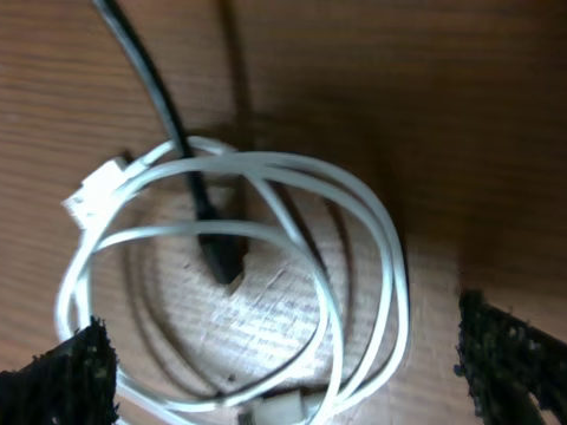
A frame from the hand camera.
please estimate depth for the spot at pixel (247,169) 0.113 metres
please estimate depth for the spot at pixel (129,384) 0.143 metres
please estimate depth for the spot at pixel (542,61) 0.093 metres
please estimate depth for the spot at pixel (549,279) 0.104 metres
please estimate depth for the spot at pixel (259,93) 0.109 metres
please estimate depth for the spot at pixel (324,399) 0.124 metres
